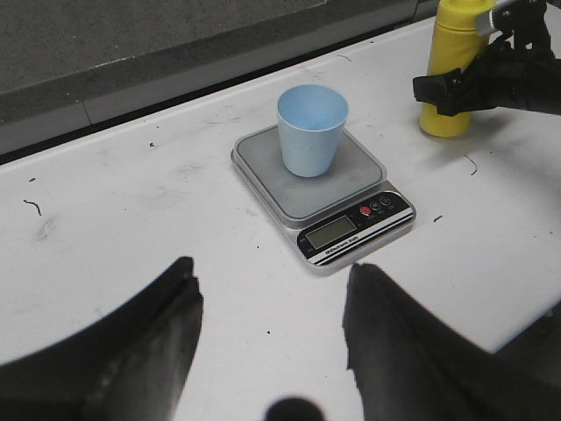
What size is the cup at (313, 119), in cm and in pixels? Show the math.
True span ≈ 10.1 cm
Edge pixels: (313, 84), (313, 176)
Span in the image = 176 − 84 = 92 px
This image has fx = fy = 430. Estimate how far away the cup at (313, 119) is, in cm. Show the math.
Depth = focal length × true span ÷ span in the image = 430 × 10.1 ÷ 92 = 47.2 cm
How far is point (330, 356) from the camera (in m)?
0.398
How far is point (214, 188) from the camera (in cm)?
52.8
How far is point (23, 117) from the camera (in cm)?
52.0
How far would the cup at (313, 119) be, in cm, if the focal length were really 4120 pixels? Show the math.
Depth = focal length × true span ÷ span in the image = 4120 × 10.1 ÷ 92 = 452.3 cm
